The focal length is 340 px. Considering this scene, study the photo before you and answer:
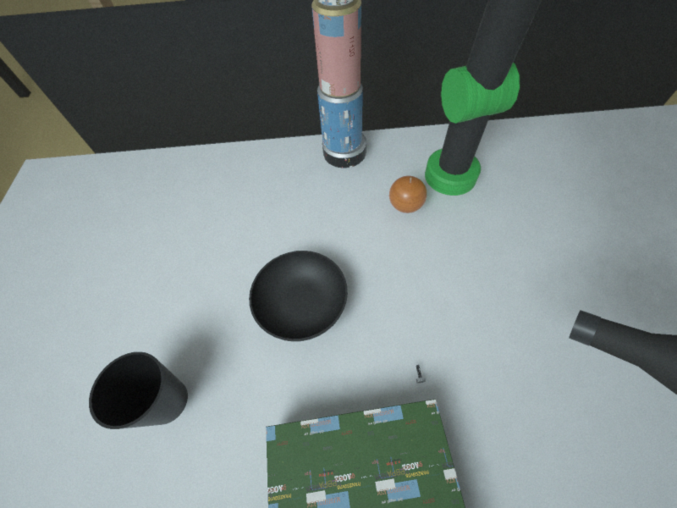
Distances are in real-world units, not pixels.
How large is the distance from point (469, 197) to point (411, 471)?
0.44m

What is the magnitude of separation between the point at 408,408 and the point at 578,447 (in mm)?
216

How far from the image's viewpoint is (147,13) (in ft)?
2.20

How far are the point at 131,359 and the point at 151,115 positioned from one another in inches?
27.33

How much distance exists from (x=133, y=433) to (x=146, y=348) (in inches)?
4.34

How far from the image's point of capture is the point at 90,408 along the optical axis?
366mm

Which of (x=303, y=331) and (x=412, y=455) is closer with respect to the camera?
(x=412, y=455)

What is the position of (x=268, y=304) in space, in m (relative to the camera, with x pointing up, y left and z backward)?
(-0.075, 0.104, -0.509)

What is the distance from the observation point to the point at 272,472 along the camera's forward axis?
1.167ft

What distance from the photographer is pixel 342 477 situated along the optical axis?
13.81 inches

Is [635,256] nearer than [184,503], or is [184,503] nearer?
[184,503]

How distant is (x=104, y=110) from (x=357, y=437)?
3.066 ft

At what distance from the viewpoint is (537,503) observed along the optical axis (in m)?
0.38

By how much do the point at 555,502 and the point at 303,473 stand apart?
283mm

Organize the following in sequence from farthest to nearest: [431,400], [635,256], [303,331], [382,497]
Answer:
[635,256] > [303,331] > [431,400] > [382,497]

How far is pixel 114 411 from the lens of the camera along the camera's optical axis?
0.39 metres

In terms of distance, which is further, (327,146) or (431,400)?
(327,146)

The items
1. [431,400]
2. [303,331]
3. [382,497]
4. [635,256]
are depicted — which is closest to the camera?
[382,497]

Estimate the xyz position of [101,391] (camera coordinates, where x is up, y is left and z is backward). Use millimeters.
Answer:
(-155, 267, -386)

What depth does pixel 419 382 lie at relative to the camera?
0.45 m

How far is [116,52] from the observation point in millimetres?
728

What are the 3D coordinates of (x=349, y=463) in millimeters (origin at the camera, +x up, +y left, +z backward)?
(-218, -11, -357)

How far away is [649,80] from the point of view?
874 millimetres
